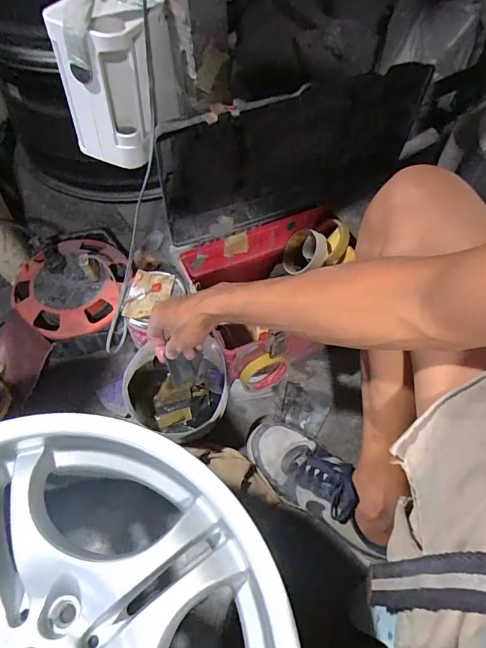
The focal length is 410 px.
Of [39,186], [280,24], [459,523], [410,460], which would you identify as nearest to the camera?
[459,523]

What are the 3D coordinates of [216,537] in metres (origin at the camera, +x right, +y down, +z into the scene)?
(-0.028, 0.219, 0.422)

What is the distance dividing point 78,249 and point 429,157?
0.717 meters

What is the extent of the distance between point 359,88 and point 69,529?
734 mm

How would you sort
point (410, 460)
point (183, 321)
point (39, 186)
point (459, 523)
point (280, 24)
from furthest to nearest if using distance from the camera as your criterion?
point (280, 24)
point (39, 186)
point (183, 321)
point (410, 460)
point (459, 523)

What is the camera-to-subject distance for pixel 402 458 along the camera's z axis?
41.6 centimetres

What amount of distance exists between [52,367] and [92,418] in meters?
0.302

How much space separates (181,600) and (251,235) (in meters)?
0.504

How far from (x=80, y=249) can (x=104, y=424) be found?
40.3 centimetres

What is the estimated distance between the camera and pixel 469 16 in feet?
2.738

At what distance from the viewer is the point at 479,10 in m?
0.829

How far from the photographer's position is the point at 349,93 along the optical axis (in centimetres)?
56.0

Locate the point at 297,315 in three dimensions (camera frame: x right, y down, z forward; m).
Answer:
(0.055, -0.008, 0.409)

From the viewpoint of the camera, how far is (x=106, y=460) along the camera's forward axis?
451mm

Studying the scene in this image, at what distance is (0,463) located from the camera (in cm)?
43.9

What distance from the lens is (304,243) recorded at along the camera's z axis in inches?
27.92

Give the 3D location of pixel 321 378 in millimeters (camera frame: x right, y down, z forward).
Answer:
(138, 97, 726)

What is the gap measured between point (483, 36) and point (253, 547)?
3.476 feet

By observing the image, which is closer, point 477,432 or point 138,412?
point 477,432

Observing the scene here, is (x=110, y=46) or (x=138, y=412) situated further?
(x=138, y=412)

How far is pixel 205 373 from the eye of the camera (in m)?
0.660

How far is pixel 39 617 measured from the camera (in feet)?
1.241
